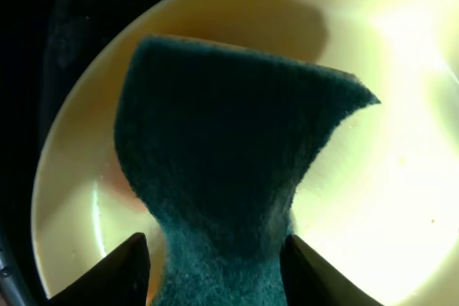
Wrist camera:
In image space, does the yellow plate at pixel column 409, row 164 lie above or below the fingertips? above
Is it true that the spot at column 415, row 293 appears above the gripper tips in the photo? no
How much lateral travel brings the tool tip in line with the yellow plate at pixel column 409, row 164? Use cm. right 8.3 centimetres
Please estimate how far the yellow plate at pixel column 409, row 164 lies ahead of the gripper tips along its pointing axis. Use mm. 34 millimetres
